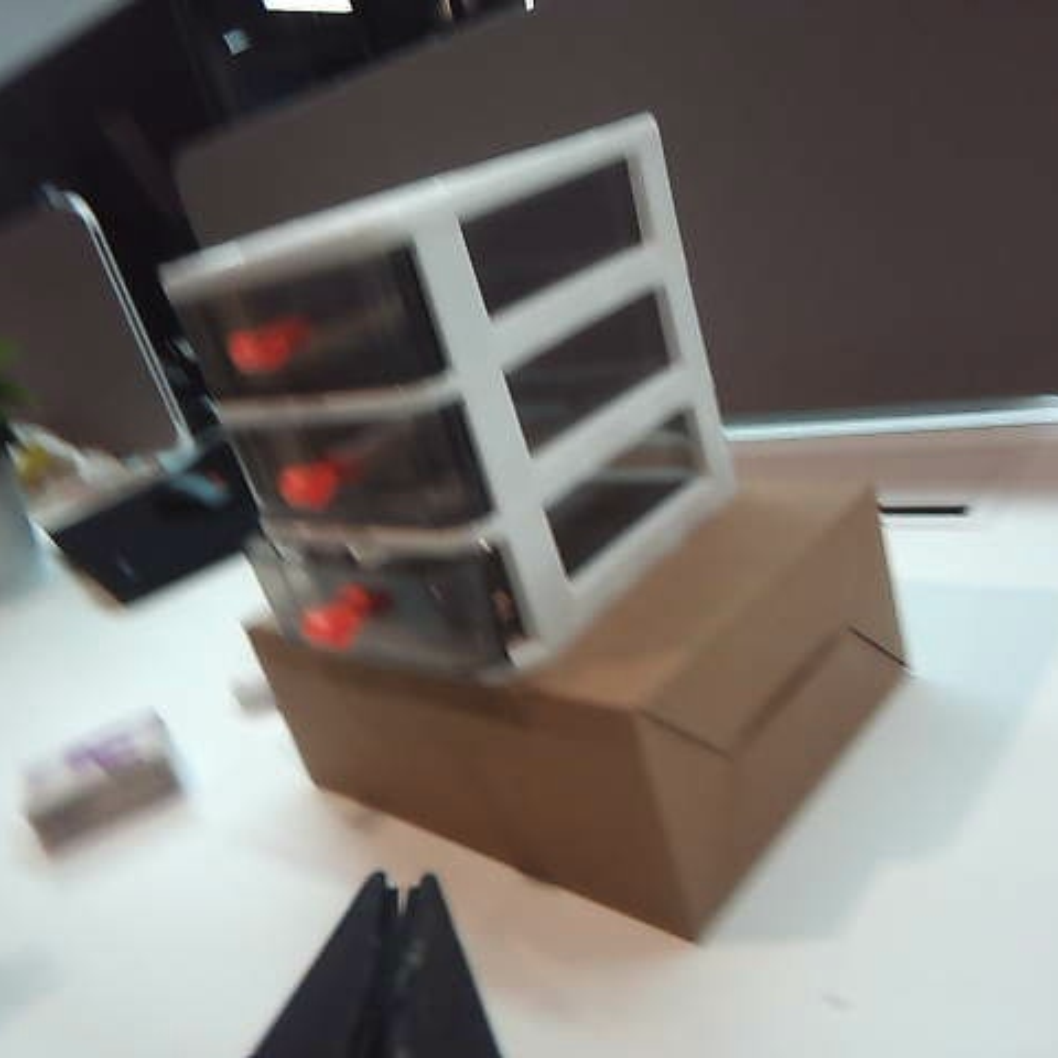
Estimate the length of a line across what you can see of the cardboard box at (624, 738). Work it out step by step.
Real size: about 23.6 cm
Edge pixels: (383, 808), (900, 660)
Size in the image = sqrt((900 - 383)^2 + (808 - 660)^2) = 538 px
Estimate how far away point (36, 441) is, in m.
1.349
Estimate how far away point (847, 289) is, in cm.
67.1
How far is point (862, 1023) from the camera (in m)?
0.292
